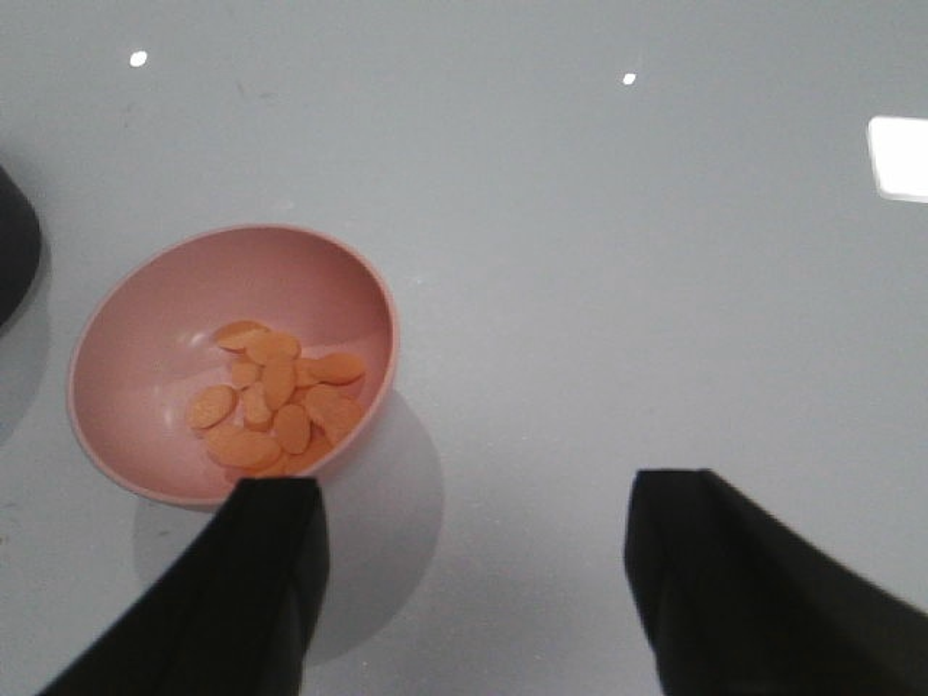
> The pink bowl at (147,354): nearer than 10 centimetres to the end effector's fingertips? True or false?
false
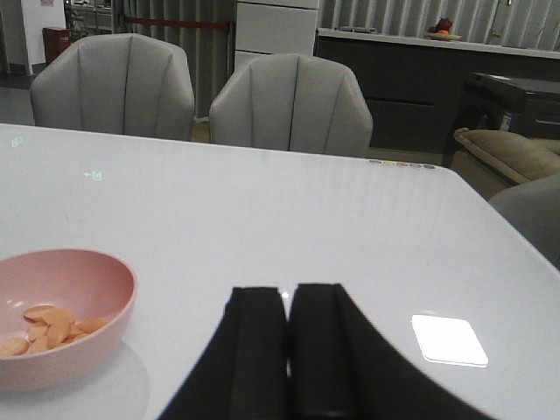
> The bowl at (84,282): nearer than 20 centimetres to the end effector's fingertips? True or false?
false
